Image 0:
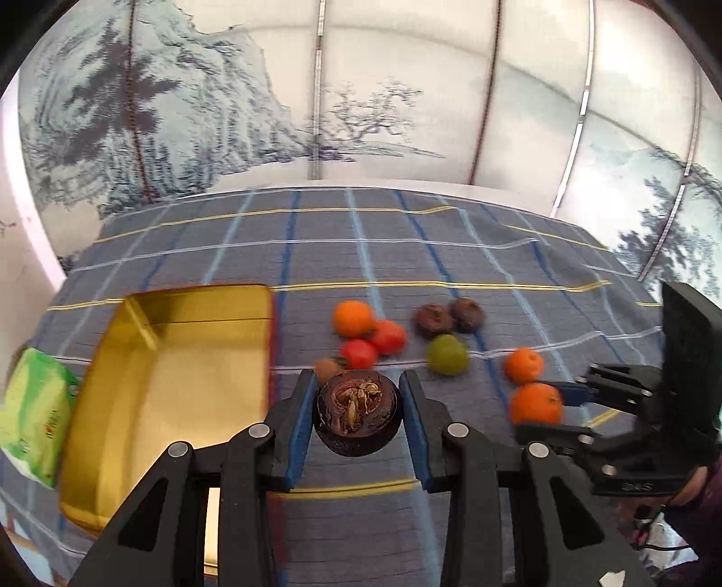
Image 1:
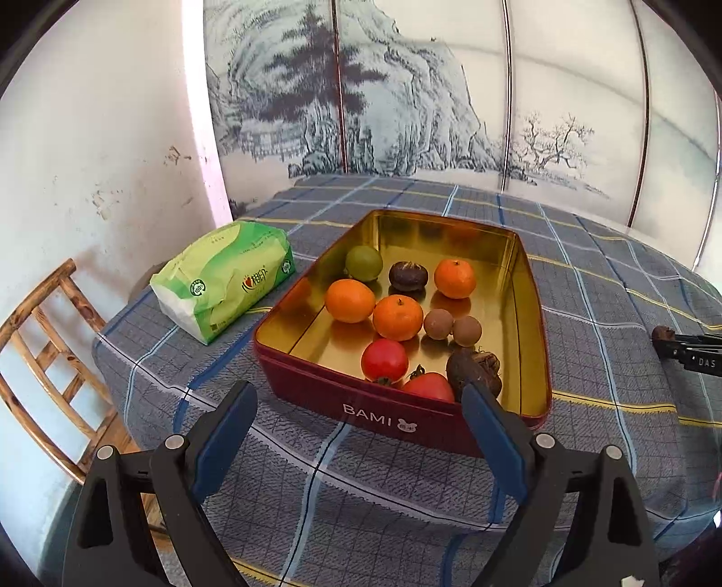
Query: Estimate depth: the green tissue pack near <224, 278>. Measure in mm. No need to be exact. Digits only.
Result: 222
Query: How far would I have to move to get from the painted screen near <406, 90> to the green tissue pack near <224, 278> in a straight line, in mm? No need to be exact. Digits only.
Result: 739
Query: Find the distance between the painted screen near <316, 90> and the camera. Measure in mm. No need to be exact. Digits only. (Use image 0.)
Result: 545
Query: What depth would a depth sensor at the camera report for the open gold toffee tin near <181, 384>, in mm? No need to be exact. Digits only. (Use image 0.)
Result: 214
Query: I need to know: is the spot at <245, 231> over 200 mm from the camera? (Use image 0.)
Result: yes
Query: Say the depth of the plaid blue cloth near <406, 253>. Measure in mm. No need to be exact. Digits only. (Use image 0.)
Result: 387
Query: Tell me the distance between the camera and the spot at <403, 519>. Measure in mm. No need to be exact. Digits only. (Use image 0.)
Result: 152
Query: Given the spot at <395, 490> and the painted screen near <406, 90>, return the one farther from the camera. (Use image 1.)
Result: painted screen near <406, 90>
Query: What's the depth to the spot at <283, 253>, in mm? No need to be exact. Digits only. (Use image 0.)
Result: 369
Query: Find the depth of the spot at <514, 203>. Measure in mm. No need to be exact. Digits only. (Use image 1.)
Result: 516
